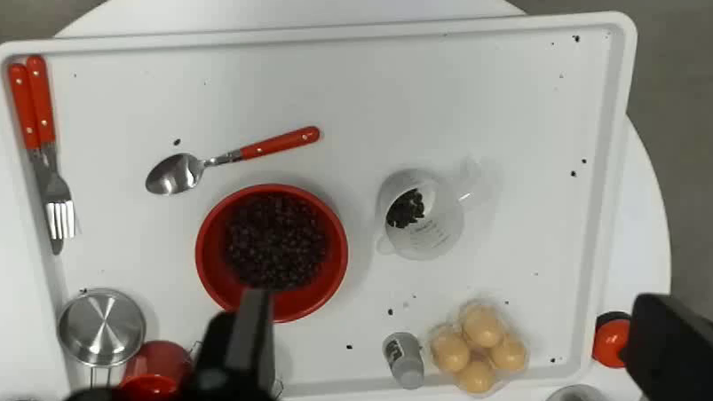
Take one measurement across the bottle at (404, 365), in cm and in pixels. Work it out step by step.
True span ≈ 6.9 cm
Edges: (399, 333), (408, 389)
Span in pixels = √((408 − 399)² + (389 − 333)²) = 57 px
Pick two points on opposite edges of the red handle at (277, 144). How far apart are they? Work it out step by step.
True span ≈ 8.8 cm
Edges: (242, 156), (319, 131)
Span in pixels = √((319 − 242)² + (156 − 131)²) = 81 px
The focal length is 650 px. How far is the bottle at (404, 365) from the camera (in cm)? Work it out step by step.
Depth = focal length × true span / span in pixels = 650 × 6.9 / 57 = 78.7 cm
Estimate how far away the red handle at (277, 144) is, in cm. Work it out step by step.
Depth = focal length × true span / span in pixels = 650 × 8.8 / 81 = 70.6 cm
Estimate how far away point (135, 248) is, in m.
0.75
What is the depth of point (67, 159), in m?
0.70
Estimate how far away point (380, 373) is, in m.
0.84
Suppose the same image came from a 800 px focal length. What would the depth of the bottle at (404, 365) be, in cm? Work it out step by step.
Depth = focal length × true span / span in pixels = 800 × 6.9 / 57 = 96.8 cm
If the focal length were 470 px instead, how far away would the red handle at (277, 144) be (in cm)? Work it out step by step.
Depth = focal length × true span / span in pixels = 470 × 8.8 / 81 = 51.1 cm
